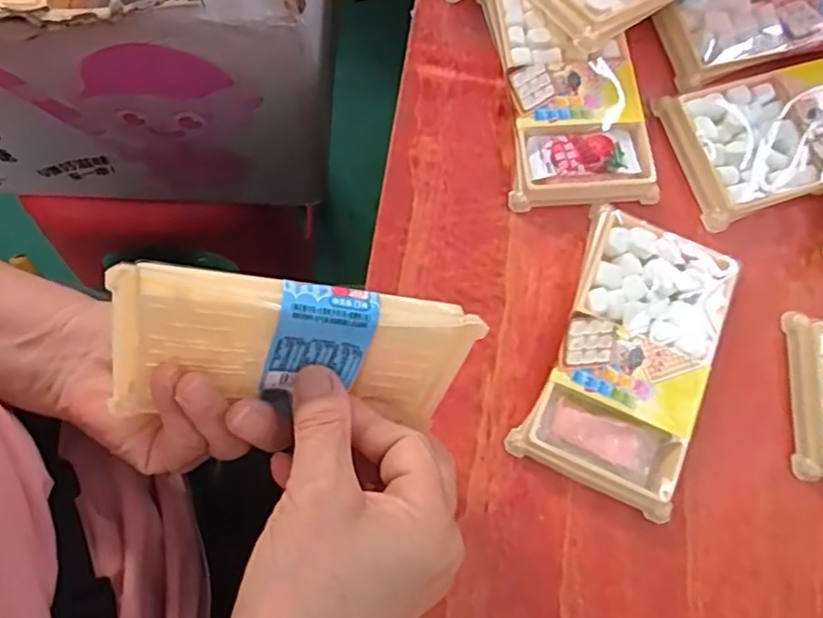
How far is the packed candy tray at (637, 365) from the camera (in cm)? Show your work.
Endpoints: (684, 238), (584, 486)
True span: about 13.1 cm
Apparent span = sqrt((684 - 584)^2 + (486 - 238)^2) = 267 px
Focal length: about 650 px
Distance = focal length * true span / apparent span = 650 * 13.1 / 267 = 31.9 cm
